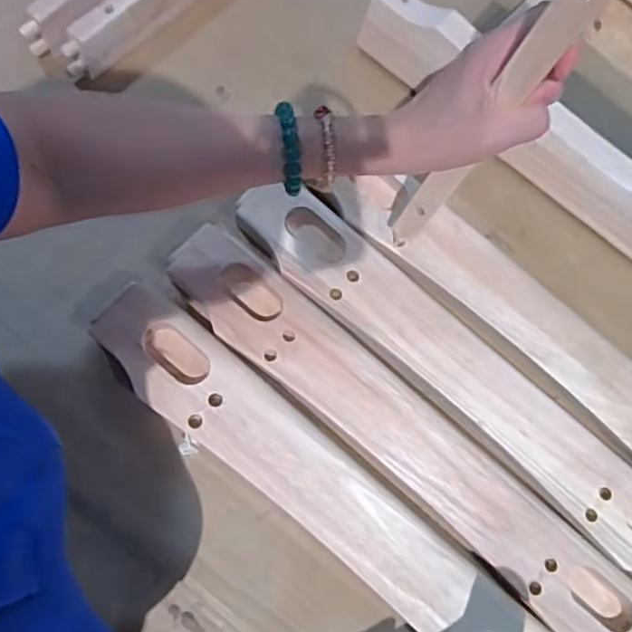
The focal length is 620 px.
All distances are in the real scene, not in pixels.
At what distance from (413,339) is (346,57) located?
276 millimetres

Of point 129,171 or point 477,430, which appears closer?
point 129,171

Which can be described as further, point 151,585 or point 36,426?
point 151,585

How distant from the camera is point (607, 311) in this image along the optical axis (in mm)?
559

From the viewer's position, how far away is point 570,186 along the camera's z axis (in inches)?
22.13

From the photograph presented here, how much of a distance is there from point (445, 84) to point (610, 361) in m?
0.298

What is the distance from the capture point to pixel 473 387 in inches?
19.83

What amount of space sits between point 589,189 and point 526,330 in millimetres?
140

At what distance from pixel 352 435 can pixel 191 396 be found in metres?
0.128

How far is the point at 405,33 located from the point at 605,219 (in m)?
0.242

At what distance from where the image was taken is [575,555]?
0.470 metres

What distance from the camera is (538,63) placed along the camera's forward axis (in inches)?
13.45

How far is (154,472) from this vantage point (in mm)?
485

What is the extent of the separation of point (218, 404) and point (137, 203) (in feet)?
0.540

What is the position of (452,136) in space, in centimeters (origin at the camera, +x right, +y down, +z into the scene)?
(8.0, -10.4, 37.0)

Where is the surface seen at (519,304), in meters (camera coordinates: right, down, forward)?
(0.175, -0.009, 0.535)

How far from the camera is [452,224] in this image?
21.30 inches

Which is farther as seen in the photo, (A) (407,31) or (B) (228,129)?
(A) (407,31)

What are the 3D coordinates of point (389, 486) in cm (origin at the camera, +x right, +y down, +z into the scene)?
(5.7, 13.2, 47.2)

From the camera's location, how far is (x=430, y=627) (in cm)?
44.0

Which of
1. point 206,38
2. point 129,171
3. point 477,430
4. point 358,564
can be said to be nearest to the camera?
point 129,171

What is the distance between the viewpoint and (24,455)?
28.6 cm

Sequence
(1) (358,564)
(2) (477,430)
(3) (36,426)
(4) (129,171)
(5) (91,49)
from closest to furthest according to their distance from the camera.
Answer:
(3) (36,426)
(4) (129,171)
(1) (358,564)
(2) (477,430)
(5) (91,49)
